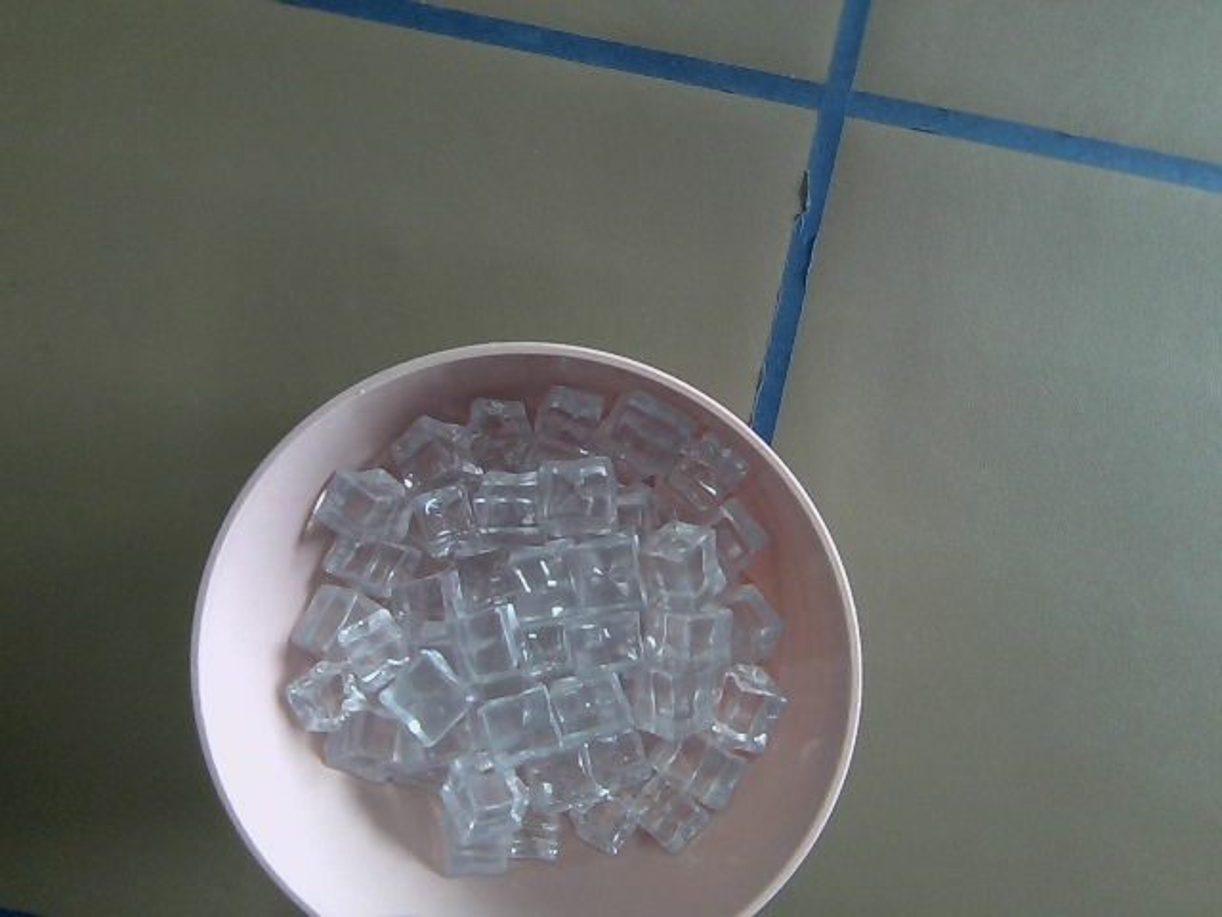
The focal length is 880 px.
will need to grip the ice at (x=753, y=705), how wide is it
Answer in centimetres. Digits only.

2.2

